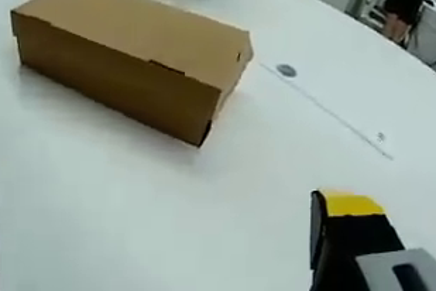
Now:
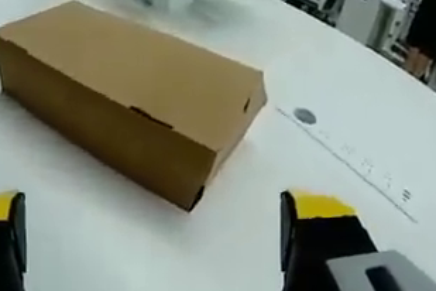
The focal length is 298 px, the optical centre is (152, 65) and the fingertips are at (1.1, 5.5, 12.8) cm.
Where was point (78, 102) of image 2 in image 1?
[97, 64]
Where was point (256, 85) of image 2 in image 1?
[244, 42]
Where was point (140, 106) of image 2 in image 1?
[156, 59]
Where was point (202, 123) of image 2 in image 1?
[207, 70]
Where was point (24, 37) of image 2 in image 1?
[44, 12]
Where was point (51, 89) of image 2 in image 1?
[72, 55]
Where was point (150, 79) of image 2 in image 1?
[160, 39]
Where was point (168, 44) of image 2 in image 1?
[170, 12]
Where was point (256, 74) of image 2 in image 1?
[243, 33]
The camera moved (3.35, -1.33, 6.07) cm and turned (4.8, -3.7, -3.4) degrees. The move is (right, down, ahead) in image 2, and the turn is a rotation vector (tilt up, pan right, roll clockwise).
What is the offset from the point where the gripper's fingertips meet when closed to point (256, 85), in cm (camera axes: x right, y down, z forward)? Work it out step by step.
In image 1: (244, 42)
Lens distortion: too large to triangulate
Estimated depth ≈ 30.1 cm
Right of the camera ≈ 11.0 cm
Down from the camera ≈ 2.1 cm
Offset = (right, down, depth) − fingertips = (11.0, 2.1, 30.1) − (1.1, 5.5, 12.8) = (9.9, -3.4, 17.3) cm
Would the fingertips close on that exact spot? no
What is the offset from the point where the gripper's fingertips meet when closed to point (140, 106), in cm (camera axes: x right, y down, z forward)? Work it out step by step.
In image 1: (156, 59)
Lens distortion: small
Corrected for the turn = (156, 59) rotated by (-4.8, 3.7, 3.4) degrees = (175, 85)
Shift in x = 175 − 140 = 35 px
Pixels from centre = 175 − 152 = 23 px
Depth = (focal length × move right − pixels from centre × move ahead) / shift = (298 × 3.35 − 23 × 6.07) / 35 = (998.3 − 139.61) / 35 = 858.69 / 35 = 24.5 cm
Right of the camera = (x − centre x) × depth / focal length = (140 − 152) × 24.5 / 298 = -1.0 cm
Down from the camera = (y − centre y) × depth / focal length = (106 − 65) × 24.5 / 298 = 3.4 cm
Offset = (right, down, depth) − fingertips = (-1.0, 3.4, 24.5) − (1.1, 5.5, 12.8) = (-2.1, -2.1, 11.7) cm
Would the fingertips close on that exact spot? no
